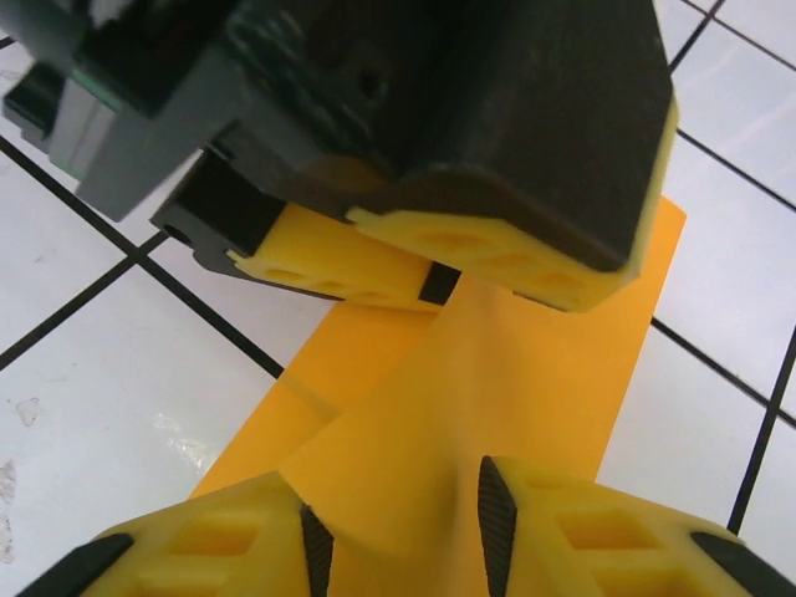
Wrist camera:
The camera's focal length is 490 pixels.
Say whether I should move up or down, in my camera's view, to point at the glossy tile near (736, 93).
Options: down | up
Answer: up
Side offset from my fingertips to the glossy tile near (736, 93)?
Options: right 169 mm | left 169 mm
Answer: right 169 mm
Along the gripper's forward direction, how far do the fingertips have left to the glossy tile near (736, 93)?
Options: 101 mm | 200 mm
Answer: 200 mm
